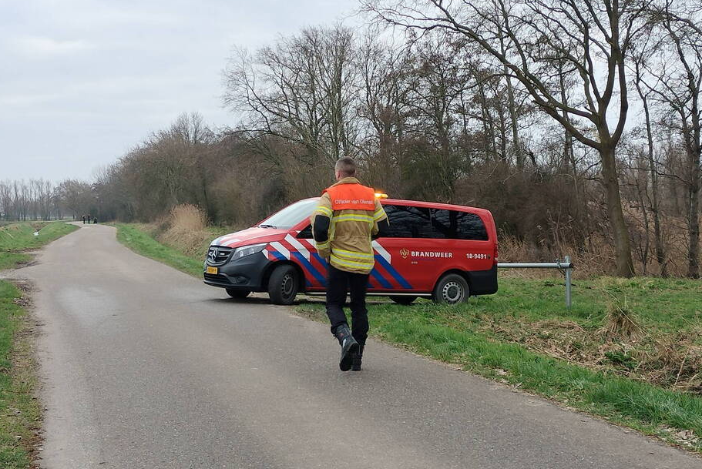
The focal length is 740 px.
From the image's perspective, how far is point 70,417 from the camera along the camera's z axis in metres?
5.55

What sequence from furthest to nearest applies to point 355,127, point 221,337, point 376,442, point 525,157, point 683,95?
point 355,127 > point 525,157 > point 683,95 > point 221,337 > point 376,442

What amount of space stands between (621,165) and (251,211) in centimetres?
2617

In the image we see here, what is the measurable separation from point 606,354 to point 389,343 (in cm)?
247

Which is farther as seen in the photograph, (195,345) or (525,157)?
(525,157)

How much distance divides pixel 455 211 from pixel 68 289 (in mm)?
8283

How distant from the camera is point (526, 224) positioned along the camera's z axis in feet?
97.3

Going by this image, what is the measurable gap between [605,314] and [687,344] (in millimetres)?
2759

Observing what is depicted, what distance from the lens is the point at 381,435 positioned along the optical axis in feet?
16.6

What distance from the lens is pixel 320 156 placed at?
39148mm

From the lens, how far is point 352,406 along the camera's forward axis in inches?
230

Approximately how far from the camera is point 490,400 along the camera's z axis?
604cm

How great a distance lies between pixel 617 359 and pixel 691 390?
1160 mm

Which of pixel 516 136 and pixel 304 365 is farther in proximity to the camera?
pixel 516 136

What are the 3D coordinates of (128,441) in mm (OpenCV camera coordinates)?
(-1484, 1381, 4941)

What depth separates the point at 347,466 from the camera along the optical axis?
4425 mm

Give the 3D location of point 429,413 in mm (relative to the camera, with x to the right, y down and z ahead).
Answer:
(598, 1360, 5645)

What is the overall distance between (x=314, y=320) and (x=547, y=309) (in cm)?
448

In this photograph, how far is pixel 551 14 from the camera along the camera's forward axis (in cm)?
2188

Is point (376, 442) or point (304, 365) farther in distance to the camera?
point (304, 365)

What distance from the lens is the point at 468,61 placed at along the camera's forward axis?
22.3 metres

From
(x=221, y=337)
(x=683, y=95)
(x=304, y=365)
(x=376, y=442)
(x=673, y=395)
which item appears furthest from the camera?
(x=683, y=95)

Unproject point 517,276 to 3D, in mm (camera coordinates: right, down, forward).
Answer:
(4902, 1248, 21894)
